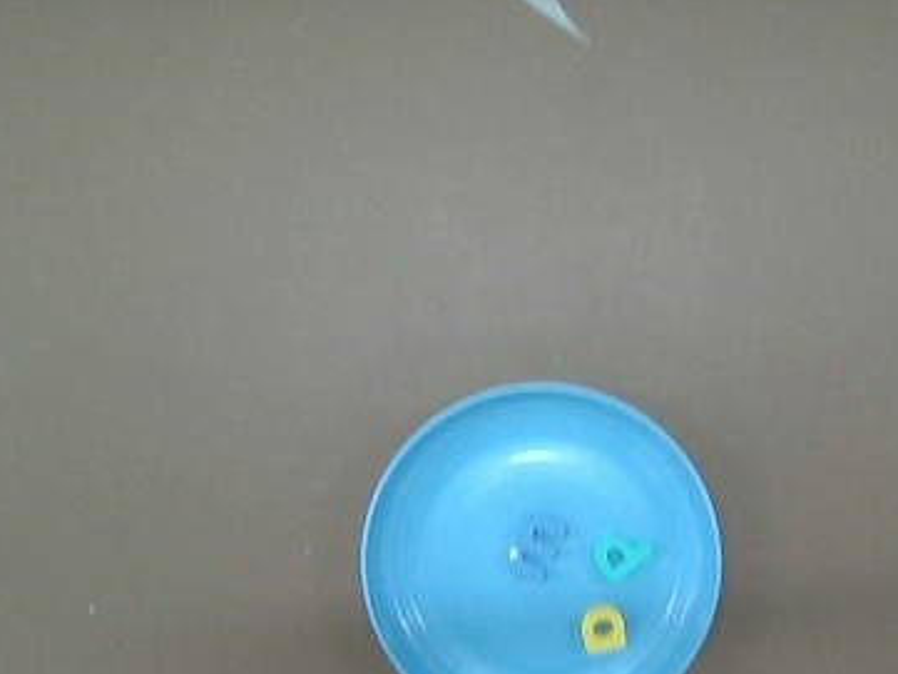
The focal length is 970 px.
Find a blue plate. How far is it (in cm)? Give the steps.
Location: (541, 506)
Edges: (364, 562), (720, 562)
Size in the image = 720 - 364 = 356 px
Physical size ~ 19.5 cm
Depth = focal length * physical size / size in the image = 970 * 19.5 / 356 = 53.1 cm
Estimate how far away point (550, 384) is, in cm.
51.9
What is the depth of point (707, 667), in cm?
55.6
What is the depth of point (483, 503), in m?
0.543
